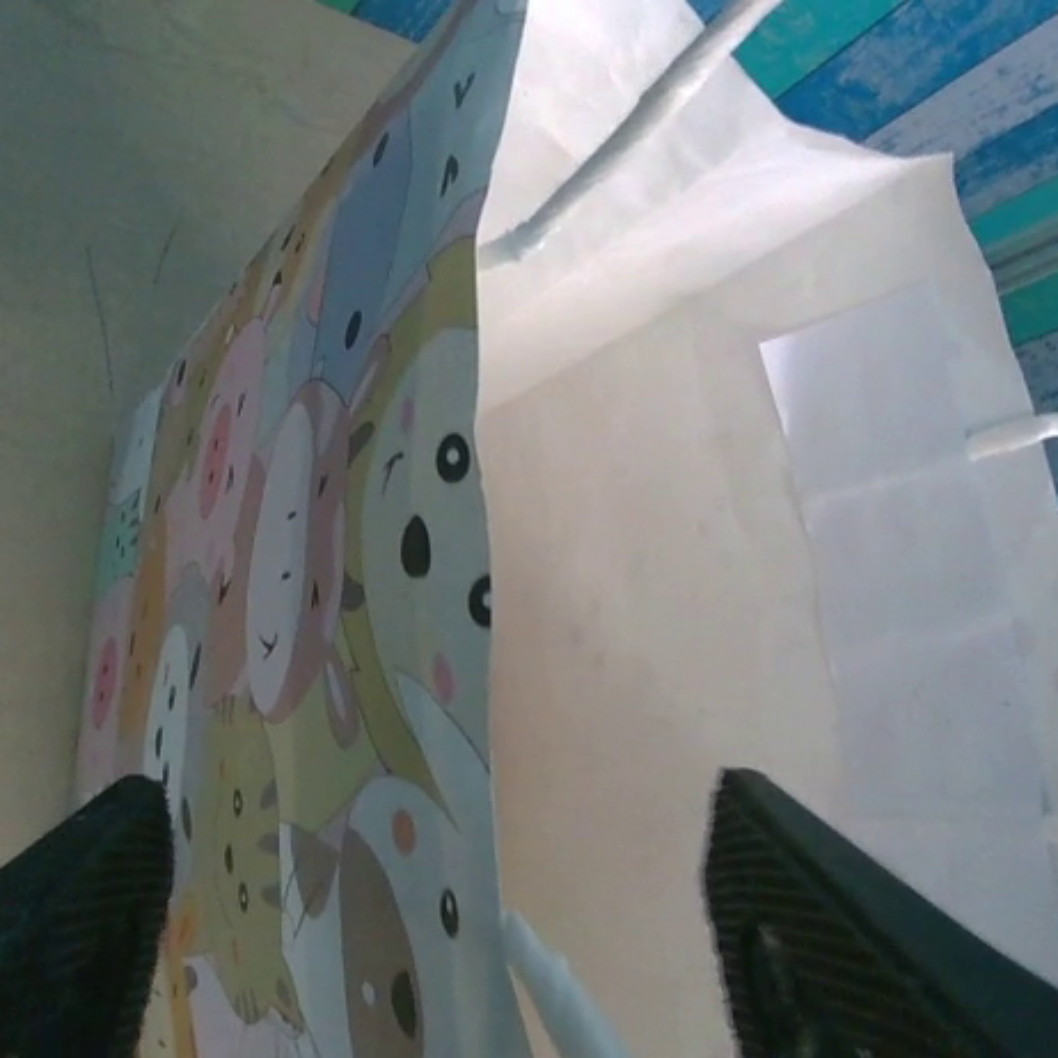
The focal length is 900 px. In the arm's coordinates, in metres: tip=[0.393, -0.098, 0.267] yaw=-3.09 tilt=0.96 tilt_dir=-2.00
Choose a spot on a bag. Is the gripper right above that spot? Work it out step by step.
Bag: at (390, 381)
Where the gripper would land: (431, 819)
Gap right in the picture ≈ -0.003 m
Gap up in the picture ≈ 0.053 m
Picture right, in the arm's axes = (cos(yaw), sin(yaw)) = (cos(-3.09), sin(-3.09)) = (-0.999, -0.052)
Picture up, in the arm's axes = (-sin(yaw), cos(yaw)) = (0.052, -0.999)
Move = gap right × picture right + gap up × picture up = -0.003 × (-0.999, -0.052) + 0.053 × (0.052, -0.999) = (0.006, -0.053) m
Target = tip + move = (0.393, -0.098) + (0.006, -0.053) = (0.399, -0.151) m
Length of the move = √(0.006² + (-0.053)²) = 0.053 m
Lined up (within 0.02 m)? 0.053 ≥ 0.02, so no
